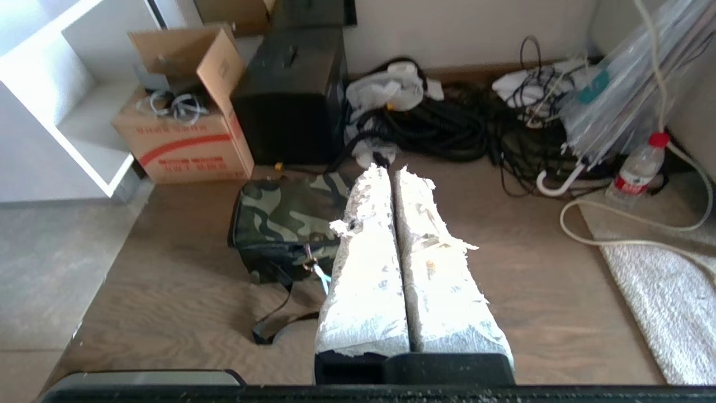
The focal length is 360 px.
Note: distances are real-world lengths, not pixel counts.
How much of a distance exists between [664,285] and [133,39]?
4.776 ft

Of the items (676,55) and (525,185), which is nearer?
(676,55)

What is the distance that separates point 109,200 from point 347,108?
769 millimetres

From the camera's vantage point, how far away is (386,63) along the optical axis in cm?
125.6

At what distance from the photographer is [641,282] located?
75.9cm

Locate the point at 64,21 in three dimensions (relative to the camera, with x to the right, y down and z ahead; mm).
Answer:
(-676, -422, 813)

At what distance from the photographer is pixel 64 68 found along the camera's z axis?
3.869 ft

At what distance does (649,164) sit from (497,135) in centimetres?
39.2

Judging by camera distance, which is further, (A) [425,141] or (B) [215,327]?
(A) [425,141]

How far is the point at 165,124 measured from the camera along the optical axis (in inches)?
36.03

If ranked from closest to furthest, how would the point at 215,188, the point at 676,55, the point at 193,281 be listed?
the point at 676,55
the point at 193,281
the point at 215,188

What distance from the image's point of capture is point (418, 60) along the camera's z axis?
125.1cm

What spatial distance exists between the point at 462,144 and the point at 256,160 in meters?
0.620

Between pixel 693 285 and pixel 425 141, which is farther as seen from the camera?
pixel 425 141

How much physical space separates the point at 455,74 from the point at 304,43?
548 mm

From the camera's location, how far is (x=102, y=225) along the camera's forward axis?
1.018 meters

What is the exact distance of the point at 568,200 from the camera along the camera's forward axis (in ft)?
3.007

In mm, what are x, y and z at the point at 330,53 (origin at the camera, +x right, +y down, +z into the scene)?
(-84, -433, 1019)

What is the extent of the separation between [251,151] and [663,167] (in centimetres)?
113.6

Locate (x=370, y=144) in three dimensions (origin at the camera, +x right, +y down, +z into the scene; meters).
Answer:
(0.031, -0.185, 1.091)

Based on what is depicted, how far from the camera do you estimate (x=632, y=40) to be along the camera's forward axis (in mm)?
710

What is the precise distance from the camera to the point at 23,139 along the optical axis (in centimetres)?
78.2

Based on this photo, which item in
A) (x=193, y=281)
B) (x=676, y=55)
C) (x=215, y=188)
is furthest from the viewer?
(x=215, y=188)
